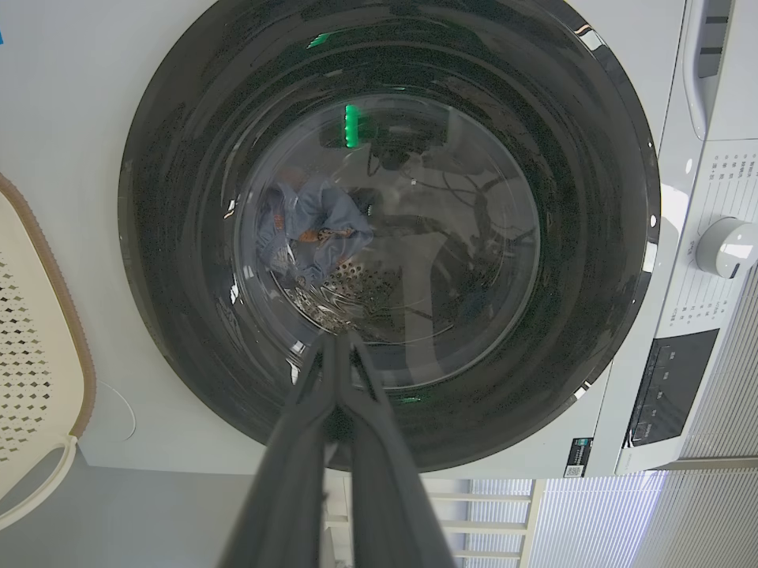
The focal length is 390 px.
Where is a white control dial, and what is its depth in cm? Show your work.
Position in the image: (729, 249)
Edges: (721, 276), (737, 219)
Span in pixels = √((737 − 721)² + (276 − 219)²) = 59 px
Actual span ≈ 4.8 cm
Depth = focal length × actual span ÷ span in pixels = 390 × 4.8 ÷ 59 = 31.7 cm
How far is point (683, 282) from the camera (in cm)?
32.4
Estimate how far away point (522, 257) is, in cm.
33.6
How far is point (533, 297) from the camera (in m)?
0.337
